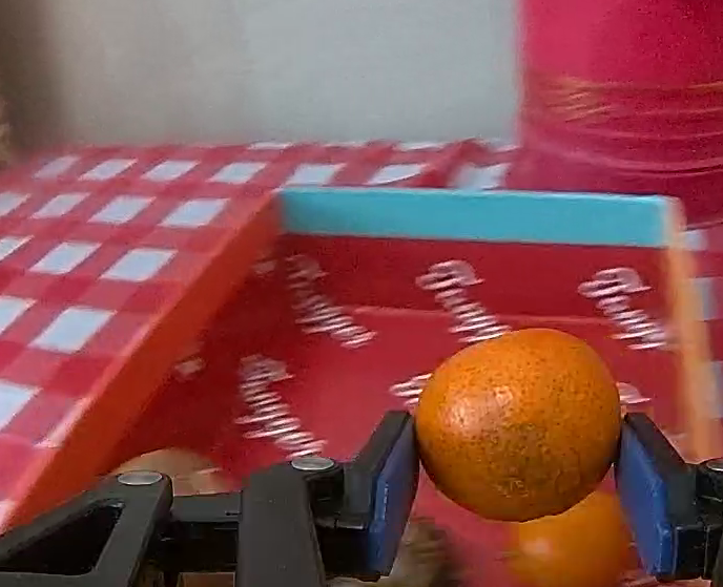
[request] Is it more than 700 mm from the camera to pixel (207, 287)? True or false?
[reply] False
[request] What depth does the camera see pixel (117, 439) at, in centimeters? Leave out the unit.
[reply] 22.7
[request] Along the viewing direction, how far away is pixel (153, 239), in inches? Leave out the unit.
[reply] 17.4
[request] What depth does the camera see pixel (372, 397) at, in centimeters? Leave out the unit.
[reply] 29.6
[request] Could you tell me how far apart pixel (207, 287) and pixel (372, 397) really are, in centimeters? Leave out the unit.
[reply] 7.4
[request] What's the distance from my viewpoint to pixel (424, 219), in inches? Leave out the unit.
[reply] 12.6
